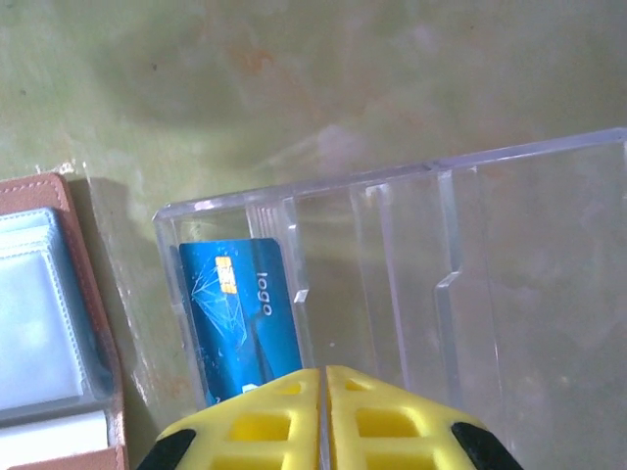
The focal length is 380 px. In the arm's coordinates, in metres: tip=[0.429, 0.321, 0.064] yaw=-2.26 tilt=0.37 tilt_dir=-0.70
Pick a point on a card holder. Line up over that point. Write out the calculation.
Card holder: at (53, 372)
Spot straight below the gripper: (322, 327)
Gap right in the image ≈ -0.093 m
Gap up in the image ≈ -0.010 m
Image right, in the arm's axes = (cos(yaw), sin(yaw)) = (cos(-2.26), sin(-2.26)) = (-0.636, -0.772)
Image up, in the arm's axes = (-sin(yaw), cos(yaw)) = (0.772, -0.636)
Move = gap right * image right + gap up * image up = -0.093 * (-0.636, -0.772) + (-0.010) * (0.772, -0.636) = (0.051, 0.078) m
Goal = tip + move = (0.429, 0.321) + (0.051, 0.078) = (0.480, 0.399) m
Length of the move = sqrt(0.051^2 + 0.078^2) = 0.093 m
Already lined up (within 0.02 m)? 0.093 >= 0.02, so no
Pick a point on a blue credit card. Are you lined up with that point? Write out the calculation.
Blue credit card: at (242, 322)
Spot straight below the gripper: (322, 327)
Gap right in the image ≈ -0.022 m
Gap up in the image ≈ 0.011 m
Image right, in the arm's axes = (cos(yaw), sin(yaw)) = (cos(-2.26), sin(-2.26)) = (-0.636, -0.772)
Image up, in the arm's axes = (-sin(yaw), cos(yaw)) = (0.772, -0.636)
Move = gap right * image right + gap up * image up = -0.022 * (-0.636, -0.772) + 0.011 * (0.772, -0.636) = (0.022, 0.010) m
Goal = tip + move = (0.429, 0.321) + (0.022, 0.010) = (0.451, 0.331) m
Length of the move = sqrt(0.022^2 + 0.010^2) = 0.024 m
Lined up (within 0.02 m)? 0.024 >= 0.02, so no
